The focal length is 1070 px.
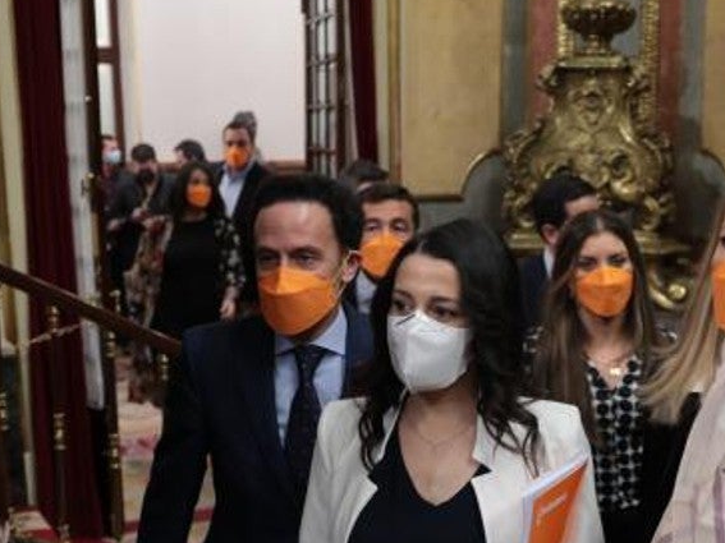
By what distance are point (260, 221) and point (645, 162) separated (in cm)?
369

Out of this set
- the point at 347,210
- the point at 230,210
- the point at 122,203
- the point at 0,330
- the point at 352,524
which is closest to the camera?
the point at 352,524

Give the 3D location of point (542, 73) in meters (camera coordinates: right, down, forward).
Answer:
(0.96, -1.05, 5.61)

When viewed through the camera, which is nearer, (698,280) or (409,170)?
(698,280)

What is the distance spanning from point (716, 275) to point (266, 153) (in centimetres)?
1048

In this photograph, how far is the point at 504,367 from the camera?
1.72 m

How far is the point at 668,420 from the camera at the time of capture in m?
1.92

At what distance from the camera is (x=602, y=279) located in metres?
2.59

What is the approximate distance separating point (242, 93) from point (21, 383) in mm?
7294

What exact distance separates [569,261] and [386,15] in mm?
4150

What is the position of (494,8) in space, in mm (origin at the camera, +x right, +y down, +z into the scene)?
(819, -1628, 6602)

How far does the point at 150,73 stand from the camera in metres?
11.6

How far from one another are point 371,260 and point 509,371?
81.4 inches

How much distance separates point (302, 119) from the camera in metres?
12.3

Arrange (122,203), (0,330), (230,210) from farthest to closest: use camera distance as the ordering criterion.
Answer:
(122,203)
(230,210)
(0,330)

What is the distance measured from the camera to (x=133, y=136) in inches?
454

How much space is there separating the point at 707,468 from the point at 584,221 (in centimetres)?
108

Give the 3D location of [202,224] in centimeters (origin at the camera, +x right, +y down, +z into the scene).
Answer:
(-78, -23, 548)

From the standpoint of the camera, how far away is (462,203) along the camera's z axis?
673 cm

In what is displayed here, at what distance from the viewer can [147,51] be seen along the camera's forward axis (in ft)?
37.9

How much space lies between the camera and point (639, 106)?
5.56 meters

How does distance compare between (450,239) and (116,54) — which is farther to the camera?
(116,54)
